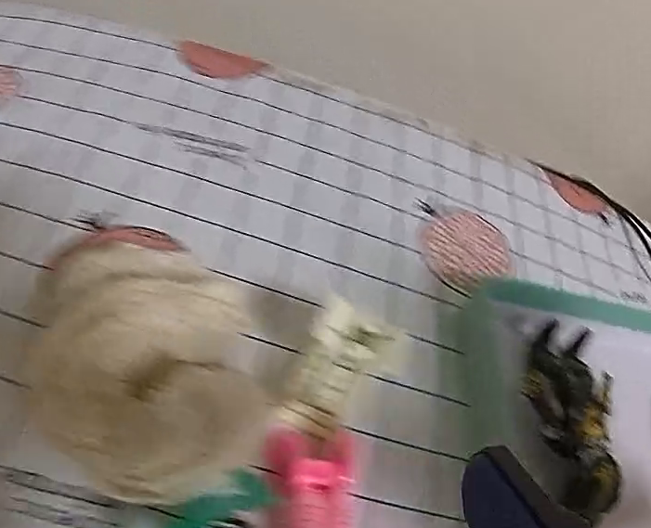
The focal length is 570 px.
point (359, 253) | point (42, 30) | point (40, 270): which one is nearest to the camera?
point (40, 270)

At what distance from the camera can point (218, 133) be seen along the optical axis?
335 mm

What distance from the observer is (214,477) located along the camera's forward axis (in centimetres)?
17.2

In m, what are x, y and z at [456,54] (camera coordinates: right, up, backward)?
(0.103, 0.157, -0.404)

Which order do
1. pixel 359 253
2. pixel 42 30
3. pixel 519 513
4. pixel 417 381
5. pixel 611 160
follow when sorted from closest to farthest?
pixel 519 513 < pixel 417 381 < pixel 359 253 < pixel 42 30 < pixel 611 160

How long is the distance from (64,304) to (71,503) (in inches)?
2.99

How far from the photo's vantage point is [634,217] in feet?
1.37

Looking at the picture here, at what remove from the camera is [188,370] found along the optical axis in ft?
0.62

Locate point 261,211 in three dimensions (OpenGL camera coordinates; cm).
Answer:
(-3.4, 2.8, -30.3)

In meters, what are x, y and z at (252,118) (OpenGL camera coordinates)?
(-0.045, 0.093, -0.352)

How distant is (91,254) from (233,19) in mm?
246

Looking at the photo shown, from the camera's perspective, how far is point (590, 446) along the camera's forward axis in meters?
0.23

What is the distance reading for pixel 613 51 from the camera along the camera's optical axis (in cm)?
39.3

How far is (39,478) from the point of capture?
18.2 cm

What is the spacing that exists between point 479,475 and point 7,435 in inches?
6.90

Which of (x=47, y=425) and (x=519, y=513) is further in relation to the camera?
(x=47, y=425)

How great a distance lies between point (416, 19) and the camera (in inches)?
15.34

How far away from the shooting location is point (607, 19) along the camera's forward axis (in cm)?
37.5

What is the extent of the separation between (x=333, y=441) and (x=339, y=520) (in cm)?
3.1

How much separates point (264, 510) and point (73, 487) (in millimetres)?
74

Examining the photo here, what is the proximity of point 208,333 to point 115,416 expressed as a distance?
4.4cm

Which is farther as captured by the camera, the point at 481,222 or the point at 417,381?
the point at 481,222
